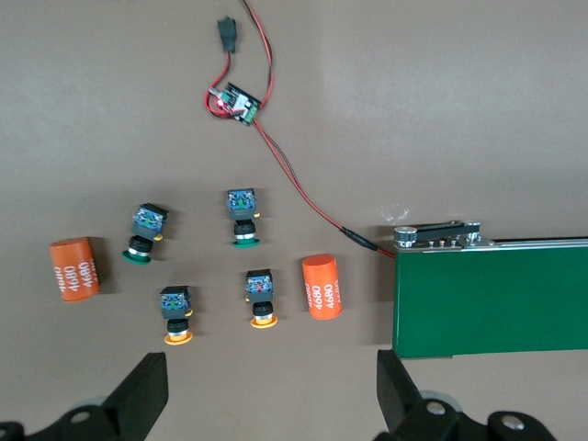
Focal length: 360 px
* **point 116,303 distance from viewpoint (mm):** 523
* **point 47,106 range from camera (mm):** 455
* **Distance (point 349,374, point 322,62) (mm):** 461
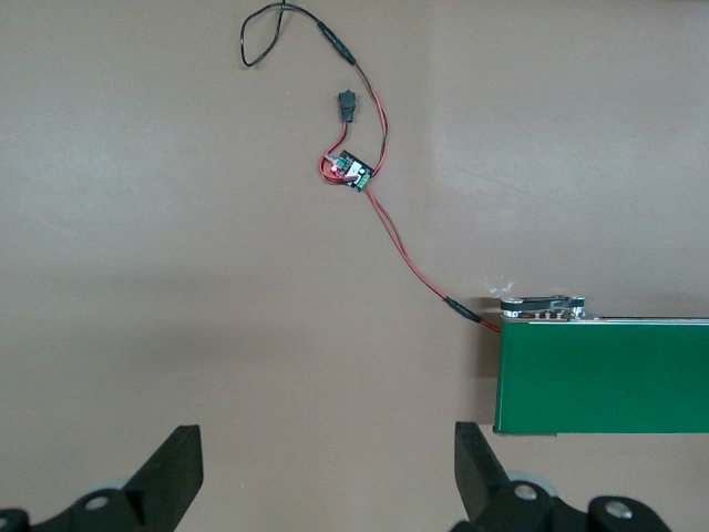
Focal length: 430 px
* **point 34,30 distance from viewpoint (mm):** 538
* **point 605,234 range from camera (mm):** 598
* **Distance (point 468,212, point 575,19) (mm):** 285
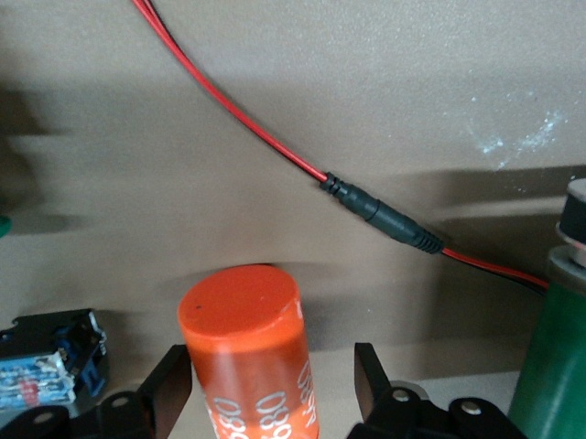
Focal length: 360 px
* **point 258,85 distance from viewpoint (mm):** 126
* **point 259,284 range from camera (mm):** 138
* **Distance (point 450,298, point 75,187) (mm):** 171
